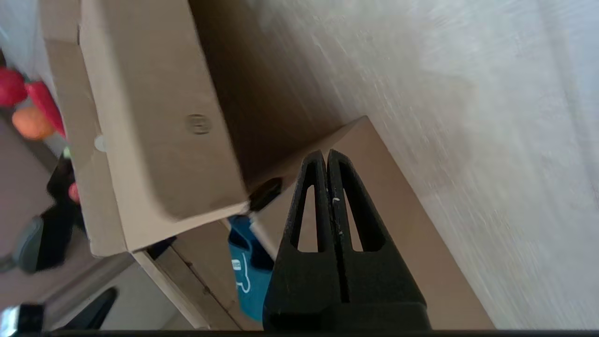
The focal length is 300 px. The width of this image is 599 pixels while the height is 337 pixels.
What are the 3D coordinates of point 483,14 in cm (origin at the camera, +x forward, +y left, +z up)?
(15.1, -9.2, 7.8)

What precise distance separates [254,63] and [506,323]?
0.311 m

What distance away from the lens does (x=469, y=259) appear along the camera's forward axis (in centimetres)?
23.7

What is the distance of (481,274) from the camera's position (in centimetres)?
23.8

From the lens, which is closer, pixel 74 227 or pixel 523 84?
pixel 523 84

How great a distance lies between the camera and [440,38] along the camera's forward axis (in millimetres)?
167

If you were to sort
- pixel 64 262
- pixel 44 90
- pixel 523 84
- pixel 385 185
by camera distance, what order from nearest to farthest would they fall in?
1. pixel 523 84
2. pixel 385 185
3. pixel 44 90
4. pixel 64 262

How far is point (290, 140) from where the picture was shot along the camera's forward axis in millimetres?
283

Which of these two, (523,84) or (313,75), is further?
(313,75)

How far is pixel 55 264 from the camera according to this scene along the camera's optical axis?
2.872 feet

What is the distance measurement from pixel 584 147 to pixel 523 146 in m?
0.025

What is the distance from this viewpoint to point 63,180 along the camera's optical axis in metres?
0.842

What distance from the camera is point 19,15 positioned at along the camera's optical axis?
510 millimetres

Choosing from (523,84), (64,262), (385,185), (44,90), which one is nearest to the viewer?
(523,84)

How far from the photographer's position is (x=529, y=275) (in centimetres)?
21.5

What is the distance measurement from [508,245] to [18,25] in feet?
2.580

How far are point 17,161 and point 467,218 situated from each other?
1171 mm

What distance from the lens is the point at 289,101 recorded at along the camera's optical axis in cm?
25.8

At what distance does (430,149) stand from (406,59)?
0.206ft

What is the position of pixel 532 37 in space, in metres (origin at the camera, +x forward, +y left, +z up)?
(0.145, -0.112, 0.063)

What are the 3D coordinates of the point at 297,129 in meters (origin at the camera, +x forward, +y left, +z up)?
(0.271, 0.002, 0.035)

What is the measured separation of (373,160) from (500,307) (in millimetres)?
168
